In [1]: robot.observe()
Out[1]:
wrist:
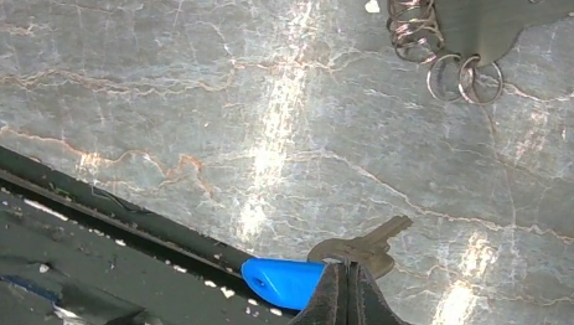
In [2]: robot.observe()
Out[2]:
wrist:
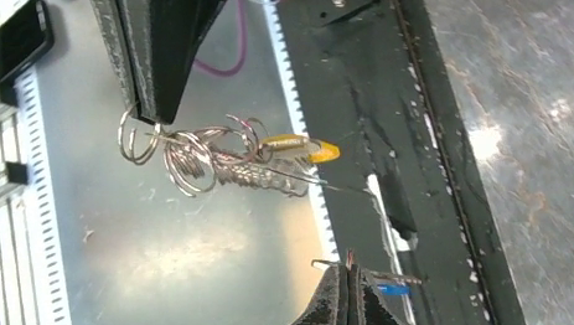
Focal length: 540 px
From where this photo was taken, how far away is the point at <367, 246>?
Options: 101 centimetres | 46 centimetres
46 centimetres
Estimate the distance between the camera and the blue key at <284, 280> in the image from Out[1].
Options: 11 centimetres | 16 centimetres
16 centimetres
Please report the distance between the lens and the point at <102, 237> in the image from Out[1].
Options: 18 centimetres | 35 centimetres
35 centimetres
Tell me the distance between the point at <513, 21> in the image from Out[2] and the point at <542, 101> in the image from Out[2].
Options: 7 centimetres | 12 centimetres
7 centimetres
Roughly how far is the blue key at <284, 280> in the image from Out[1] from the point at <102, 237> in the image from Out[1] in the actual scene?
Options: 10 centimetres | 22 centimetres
22 centimetres
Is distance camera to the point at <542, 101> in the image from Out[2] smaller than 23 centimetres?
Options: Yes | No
No
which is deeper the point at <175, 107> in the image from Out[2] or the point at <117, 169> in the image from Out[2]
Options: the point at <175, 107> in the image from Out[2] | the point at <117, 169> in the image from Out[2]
the point at <117, 169> in the image from Out[2]
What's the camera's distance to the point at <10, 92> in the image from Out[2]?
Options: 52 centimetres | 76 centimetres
76 centimetres
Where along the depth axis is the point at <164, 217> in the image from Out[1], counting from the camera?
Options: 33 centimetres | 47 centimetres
33 centimetres
